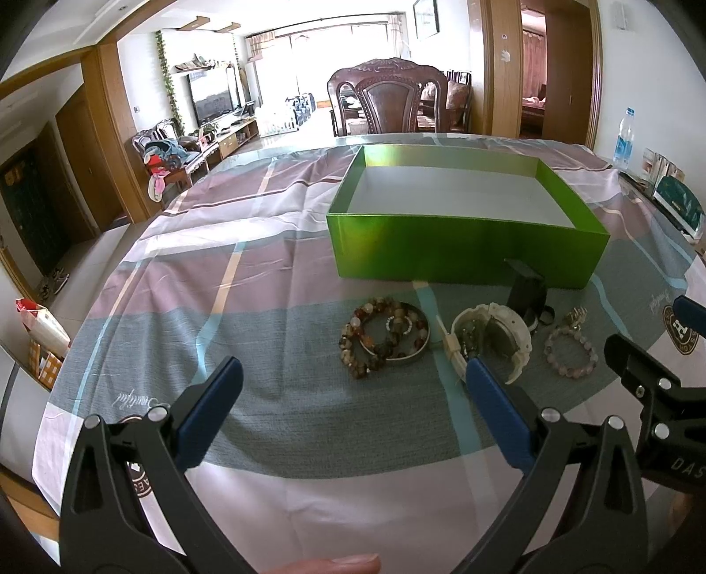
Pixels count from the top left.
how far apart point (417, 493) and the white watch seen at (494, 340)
12.3 cm

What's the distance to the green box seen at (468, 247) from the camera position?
21.8 cm

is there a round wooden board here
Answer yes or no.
no

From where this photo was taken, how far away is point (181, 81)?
244.5 cm

